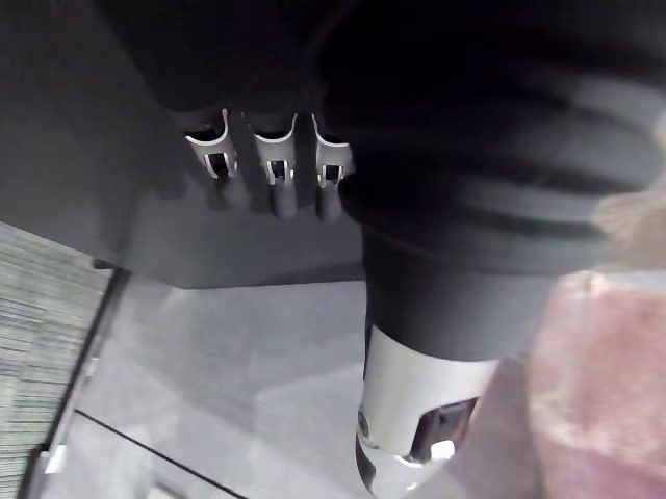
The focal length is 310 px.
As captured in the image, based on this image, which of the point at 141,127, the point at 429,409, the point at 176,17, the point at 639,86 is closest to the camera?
the point at 639,86

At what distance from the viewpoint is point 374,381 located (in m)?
0.093

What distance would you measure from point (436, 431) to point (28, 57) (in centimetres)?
19.5

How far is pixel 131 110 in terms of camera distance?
0.138 meters

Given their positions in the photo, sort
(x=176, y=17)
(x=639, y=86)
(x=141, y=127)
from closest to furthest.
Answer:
1. (x=639, y=86)
2. (x=176, y=17)
3. (x=141, y=127)

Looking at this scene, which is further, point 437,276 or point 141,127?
point 141,127

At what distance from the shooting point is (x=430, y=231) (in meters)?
0.061

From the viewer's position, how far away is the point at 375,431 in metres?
0.098

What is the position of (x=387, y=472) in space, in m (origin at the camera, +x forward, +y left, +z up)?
(0.101, -0.014, -0.069)

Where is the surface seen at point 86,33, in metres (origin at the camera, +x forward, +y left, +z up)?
(0.105, 0.087, 0.077)

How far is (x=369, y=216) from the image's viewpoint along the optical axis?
6.8cm

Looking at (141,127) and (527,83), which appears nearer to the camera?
(527,83)

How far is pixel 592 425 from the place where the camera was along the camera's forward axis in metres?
0.187

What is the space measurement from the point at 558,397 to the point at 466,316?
0.189m

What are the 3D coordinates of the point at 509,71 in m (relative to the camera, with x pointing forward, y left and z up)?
(0.046, -0.024, 0.027)

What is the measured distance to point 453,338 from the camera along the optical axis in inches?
2.84

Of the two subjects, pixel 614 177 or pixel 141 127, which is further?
pixel 141 127

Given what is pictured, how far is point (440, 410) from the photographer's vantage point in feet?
0.278

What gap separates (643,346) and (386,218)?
0.217 m

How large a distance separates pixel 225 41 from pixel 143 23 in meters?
0.017

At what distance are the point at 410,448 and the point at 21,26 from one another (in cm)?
19.2

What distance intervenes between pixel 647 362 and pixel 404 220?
0.216 m

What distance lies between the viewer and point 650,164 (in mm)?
52
